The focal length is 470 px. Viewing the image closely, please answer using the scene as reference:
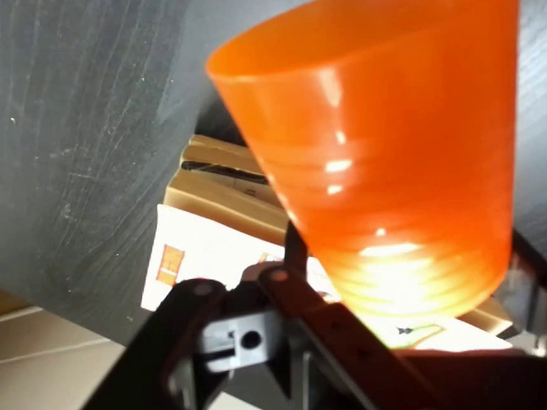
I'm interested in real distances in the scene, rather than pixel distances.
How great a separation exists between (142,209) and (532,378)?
0.886 feet

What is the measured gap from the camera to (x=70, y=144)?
292 mm

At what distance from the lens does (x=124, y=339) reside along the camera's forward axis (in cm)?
45.1

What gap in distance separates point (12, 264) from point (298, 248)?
341 mm

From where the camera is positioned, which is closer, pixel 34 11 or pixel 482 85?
pixel 482 85

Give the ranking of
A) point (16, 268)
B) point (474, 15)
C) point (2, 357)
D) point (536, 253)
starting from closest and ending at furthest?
point (474, 15) < point (536, 253) < point (16, 268) < point (2, 357)

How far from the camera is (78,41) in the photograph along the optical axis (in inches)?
9.51

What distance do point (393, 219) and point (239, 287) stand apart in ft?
0.153

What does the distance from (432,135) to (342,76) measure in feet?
0.073

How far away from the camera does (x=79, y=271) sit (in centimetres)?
38.7

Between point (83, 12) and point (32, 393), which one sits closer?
point (83, 12)

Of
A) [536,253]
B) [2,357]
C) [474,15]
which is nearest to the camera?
[474,15]

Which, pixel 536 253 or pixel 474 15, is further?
pixel 536 253

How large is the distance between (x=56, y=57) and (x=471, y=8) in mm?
230

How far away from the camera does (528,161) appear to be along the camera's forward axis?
22.6 centimetres

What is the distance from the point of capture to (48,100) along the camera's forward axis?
0.894 feet

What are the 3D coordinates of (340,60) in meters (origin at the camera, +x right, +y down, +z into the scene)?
(0.012, -0.025, 0.082)

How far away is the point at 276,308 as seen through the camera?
0.364ft

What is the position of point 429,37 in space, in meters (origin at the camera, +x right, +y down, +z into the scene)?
(0.027, -0.029, 0.079)

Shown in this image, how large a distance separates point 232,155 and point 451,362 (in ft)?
0.595

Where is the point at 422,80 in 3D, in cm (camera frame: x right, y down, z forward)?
(2.7, -2.3, 8.3)

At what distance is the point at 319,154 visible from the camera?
0.097 meters

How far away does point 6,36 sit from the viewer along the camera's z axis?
0.818 ft
